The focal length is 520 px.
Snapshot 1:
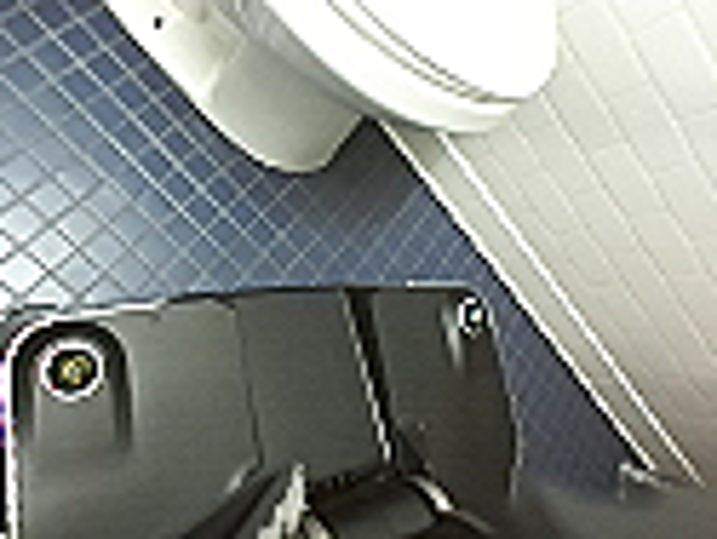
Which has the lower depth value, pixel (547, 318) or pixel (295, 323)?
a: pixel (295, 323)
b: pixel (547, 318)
a
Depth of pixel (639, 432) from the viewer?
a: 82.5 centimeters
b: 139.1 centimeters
b
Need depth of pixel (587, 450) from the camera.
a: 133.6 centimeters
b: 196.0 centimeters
a
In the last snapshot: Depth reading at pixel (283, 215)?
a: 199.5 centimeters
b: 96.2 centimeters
b
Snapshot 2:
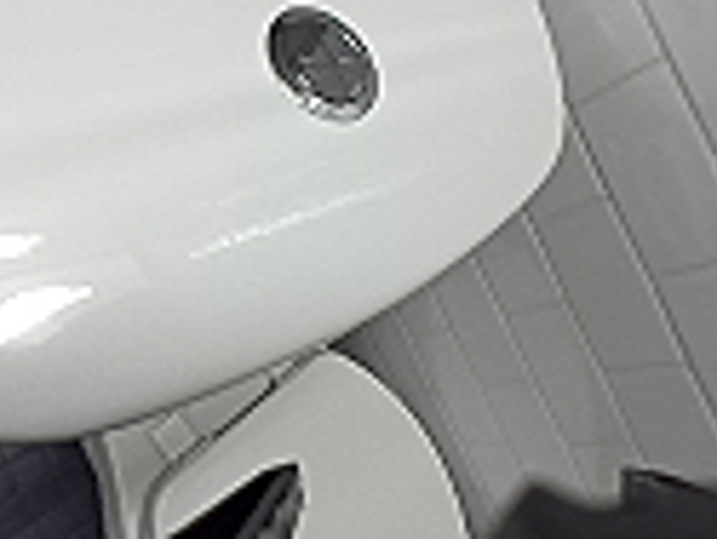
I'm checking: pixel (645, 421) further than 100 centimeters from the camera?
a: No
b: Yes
a
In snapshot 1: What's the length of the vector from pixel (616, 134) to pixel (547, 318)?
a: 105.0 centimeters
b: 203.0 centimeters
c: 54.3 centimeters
c
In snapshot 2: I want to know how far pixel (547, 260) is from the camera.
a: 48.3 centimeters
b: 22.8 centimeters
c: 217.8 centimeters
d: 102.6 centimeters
a
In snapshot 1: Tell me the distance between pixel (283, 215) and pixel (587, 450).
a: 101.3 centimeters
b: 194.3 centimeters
a
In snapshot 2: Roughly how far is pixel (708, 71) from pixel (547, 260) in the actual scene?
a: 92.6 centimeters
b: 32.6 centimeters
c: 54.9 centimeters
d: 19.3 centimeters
d
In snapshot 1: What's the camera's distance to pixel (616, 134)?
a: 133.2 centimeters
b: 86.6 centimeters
b
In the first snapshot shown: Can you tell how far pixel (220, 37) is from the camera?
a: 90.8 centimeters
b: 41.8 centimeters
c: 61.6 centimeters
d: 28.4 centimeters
a
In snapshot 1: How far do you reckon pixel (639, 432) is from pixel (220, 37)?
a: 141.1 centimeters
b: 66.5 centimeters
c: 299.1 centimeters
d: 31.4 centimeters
a
